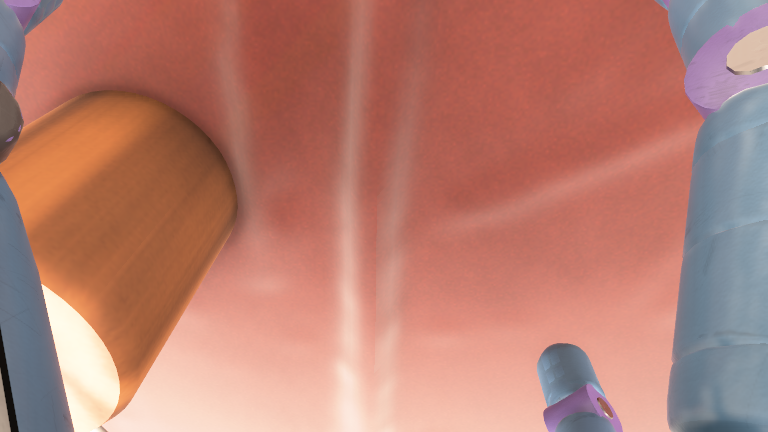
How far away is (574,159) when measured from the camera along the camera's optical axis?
0.727 ft

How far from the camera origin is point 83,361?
0.531 ft

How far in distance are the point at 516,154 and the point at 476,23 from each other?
2.29 inches

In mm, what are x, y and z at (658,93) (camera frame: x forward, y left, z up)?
(205, -108, 48)

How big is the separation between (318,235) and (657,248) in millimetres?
161

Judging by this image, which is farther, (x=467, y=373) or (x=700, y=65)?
(x=467, y=373)

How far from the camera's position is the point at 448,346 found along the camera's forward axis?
0.292 m

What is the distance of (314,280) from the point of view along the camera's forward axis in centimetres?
27.5

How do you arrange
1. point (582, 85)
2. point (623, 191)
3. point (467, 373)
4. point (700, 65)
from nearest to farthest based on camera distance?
point (700, 65), point (582, 85), point (623, 191), point (467, 373)

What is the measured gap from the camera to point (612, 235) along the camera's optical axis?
243mm

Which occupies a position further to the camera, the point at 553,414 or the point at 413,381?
the point at 413,381

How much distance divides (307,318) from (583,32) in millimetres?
197

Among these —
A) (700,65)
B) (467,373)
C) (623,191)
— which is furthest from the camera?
(467,373)

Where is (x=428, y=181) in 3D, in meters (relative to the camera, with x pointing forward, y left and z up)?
(0.236, -0.020, 0.016)

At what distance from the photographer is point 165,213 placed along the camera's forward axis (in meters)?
0.192

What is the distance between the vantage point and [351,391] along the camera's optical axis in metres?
0.309

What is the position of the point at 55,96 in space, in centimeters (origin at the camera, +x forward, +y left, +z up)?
(23.1, 14.6, 5.3)

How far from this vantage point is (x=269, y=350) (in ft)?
1.011

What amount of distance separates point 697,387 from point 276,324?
262 mm

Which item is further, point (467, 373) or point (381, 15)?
point (467, 373)

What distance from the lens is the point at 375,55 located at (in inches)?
7.76

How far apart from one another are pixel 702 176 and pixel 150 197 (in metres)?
0.174

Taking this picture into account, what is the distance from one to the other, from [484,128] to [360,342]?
0.133 metres
